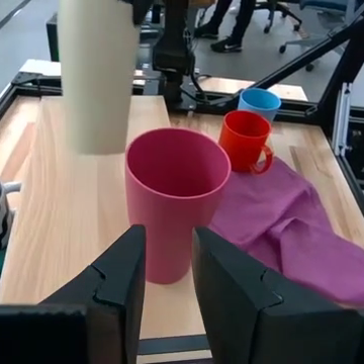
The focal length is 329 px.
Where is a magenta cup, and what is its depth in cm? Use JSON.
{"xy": [174, 202], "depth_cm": 21.7}
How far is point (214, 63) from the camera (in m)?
2.818
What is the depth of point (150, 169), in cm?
27.5
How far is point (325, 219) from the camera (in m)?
0.559
